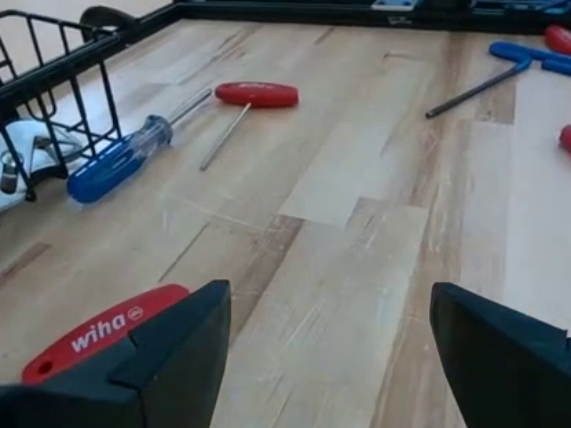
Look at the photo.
Input: Give the depth of the point at (340, 410) relative to the camera.
Output: 7.0 inches or so.
Input: Give the depth of the point at (138, 179) relative to the camera.
Output: 12.8 inches or so.
Input: Give the depth of the point at (479, 270) relative to the camera.
Output: 9.1 inches or so.
Input: Give the depth of the point at (315, 35) relative to the camera.
Output: 21.8 inches or so.
Input: Give the depth of the point at (570, 297) relative to the camera.
Output: 8.4 inches or so.
Input: Give the depth of the point at (91, 185) relative to the camera.
Output: 11.9 inches or so.
Input: From the camera, how far is the point at (21, 136)?
Output: It's 11.7 inches away.
